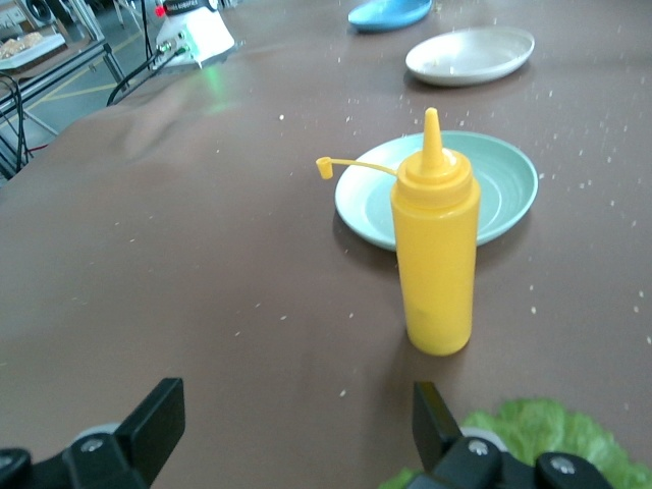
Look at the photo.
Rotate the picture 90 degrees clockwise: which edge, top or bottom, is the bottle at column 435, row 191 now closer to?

Bottom.

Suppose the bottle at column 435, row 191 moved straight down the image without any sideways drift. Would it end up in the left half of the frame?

No.

